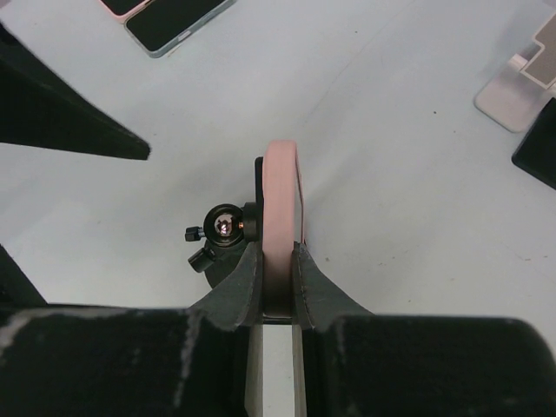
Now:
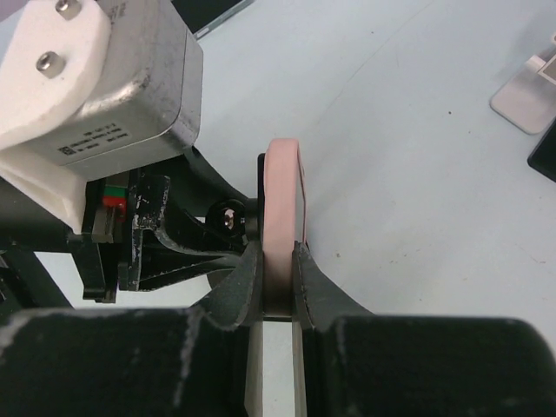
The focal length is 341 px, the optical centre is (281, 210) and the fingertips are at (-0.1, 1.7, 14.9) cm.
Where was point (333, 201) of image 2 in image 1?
[322, 203]
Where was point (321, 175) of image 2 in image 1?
[308, 177]
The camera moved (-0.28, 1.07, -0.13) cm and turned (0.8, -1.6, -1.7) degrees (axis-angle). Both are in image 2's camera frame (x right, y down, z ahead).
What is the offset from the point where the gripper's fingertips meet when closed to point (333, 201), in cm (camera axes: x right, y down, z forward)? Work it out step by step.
In image 1: (322, 203)
Lens distortion: small
Corrected for the turn = (322, 203) rotated by (-0.8, 1.6, 1.7) degrees = (332, 209)
Parallax in y = 209 - 201 = 8 px, too small to triangulate
Depth by eye ≈ 38.4 cm
Right of the camera = (x - centre x) * depth / focal length = (333 - 281) * 38.4 / 341 = 5.9 cm
Down from the camera = (y - centre y) * depth / focal length = (201 - 210) * 38.4 / 341 = -1.0 cm
Offset = (right, down, depth) - fingertips = (5.9, -1.0, 38.4) - (-0.1, 1.7, 14.9) = (6.0, -2.7, 23.5) cm
Between the fingers? no
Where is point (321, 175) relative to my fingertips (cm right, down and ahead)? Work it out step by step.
In image 1: (308, 177)
Lens distortion: small, but the shift is too small to rely on once the turn is undone
Depth by eye ≈ 39.4 cm
Right of the camera = (x - centre x) * depth / focal length = (321 - 281) * 39.4 / 341 = 4.6 cm
Down from the camera = (y - centre y) * depth / focal length = (175 - 210) * 39.4 / 341 = -4.0 cm
Offset = (right, down, depth) - fingertips = (4.6, -4.0, 39.4) - (-0.1, 1.7, 14.9) = (4.7, -5.7, 24.5) cm
Between the fingers? no
